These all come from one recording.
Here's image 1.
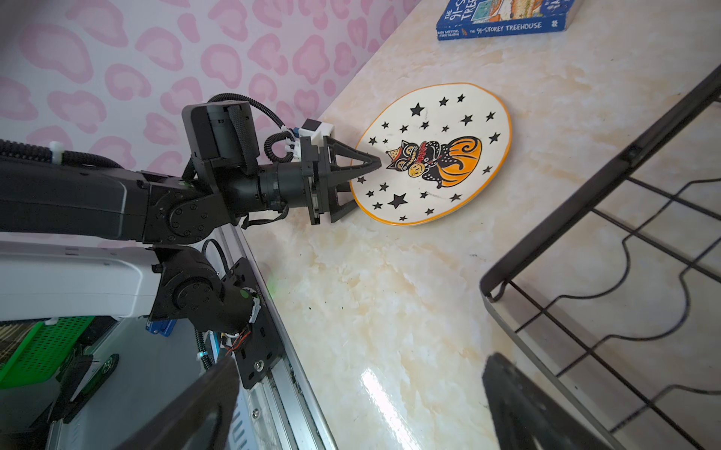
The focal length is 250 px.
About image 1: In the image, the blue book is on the right.
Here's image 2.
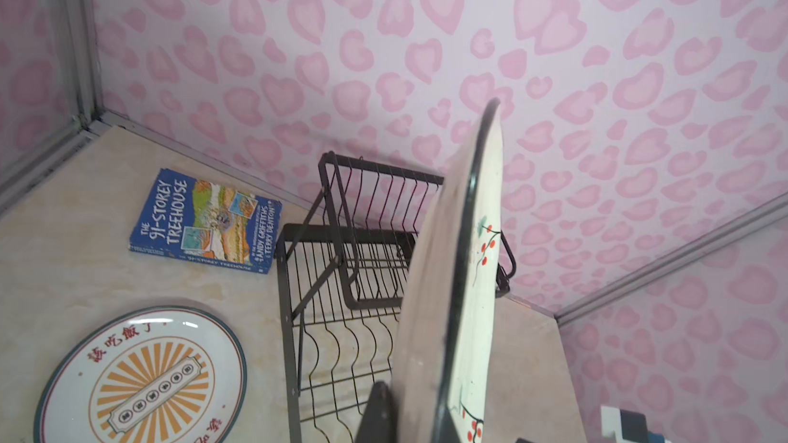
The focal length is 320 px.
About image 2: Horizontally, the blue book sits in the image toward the left.
